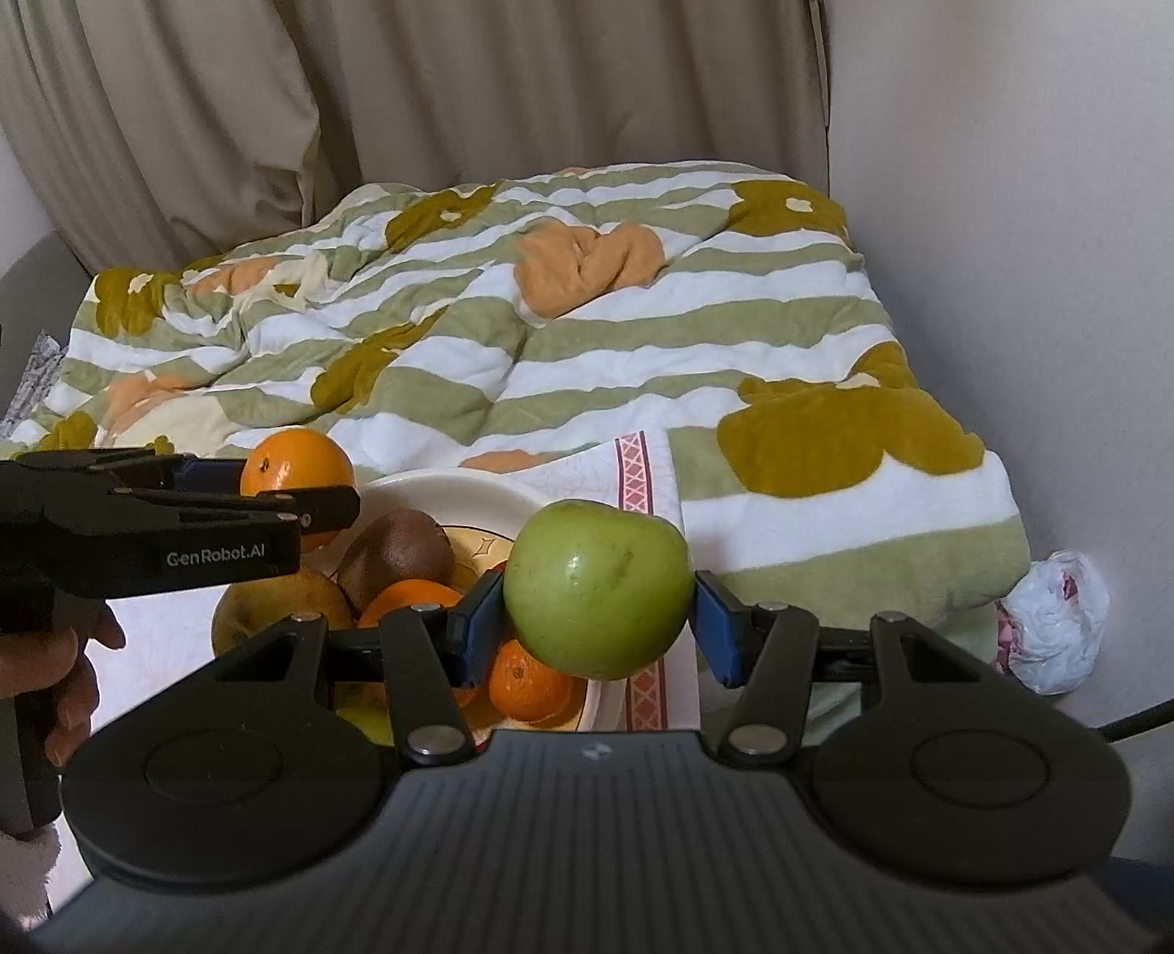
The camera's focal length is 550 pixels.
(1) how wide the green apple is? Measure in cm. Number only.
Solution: 4.5
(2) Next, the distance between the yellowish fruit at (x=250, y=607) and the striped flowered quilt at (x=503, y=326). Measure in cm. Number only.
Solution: 54.7
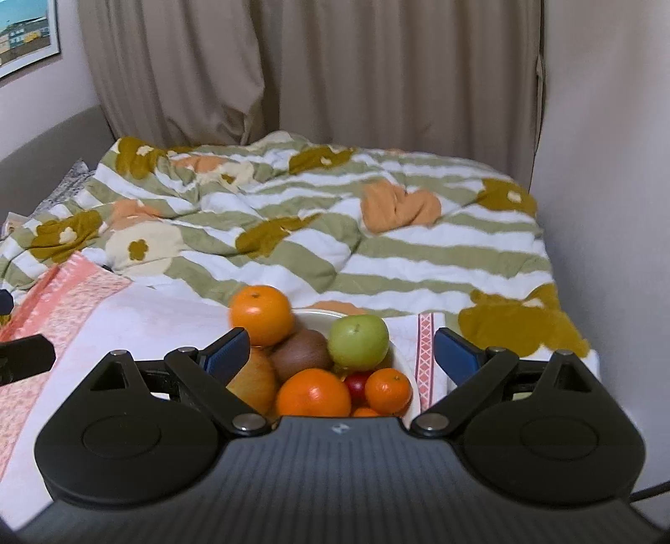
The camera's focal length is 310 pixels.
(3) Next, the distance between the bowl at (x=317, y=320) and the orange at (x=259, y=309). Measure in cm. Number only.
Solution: 6.8
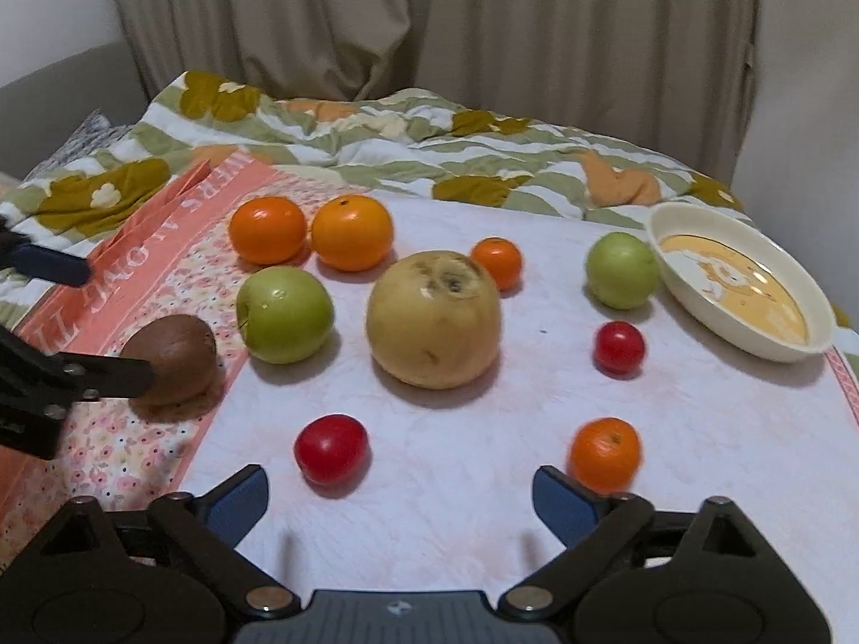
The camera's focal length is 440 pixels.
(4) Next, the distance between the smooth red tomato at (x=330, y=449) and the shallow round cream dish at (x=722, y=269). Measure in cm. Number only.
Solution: 37.2
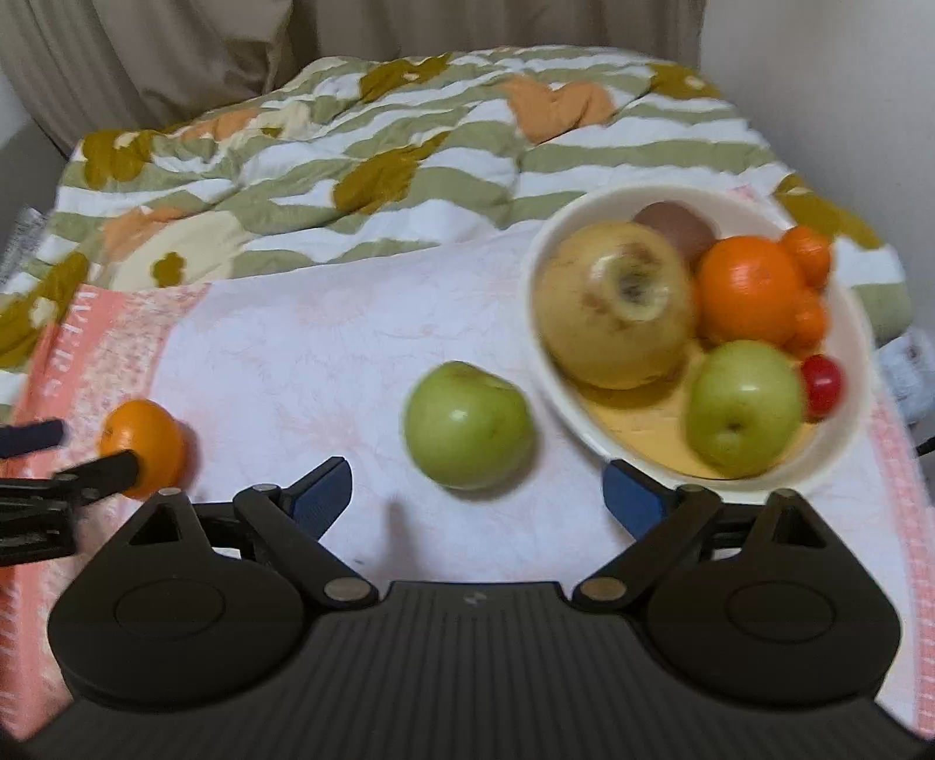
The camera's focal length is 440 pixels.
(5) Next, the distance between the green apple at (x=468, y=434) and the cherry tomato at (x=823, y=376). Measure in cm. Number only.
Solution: 17.5
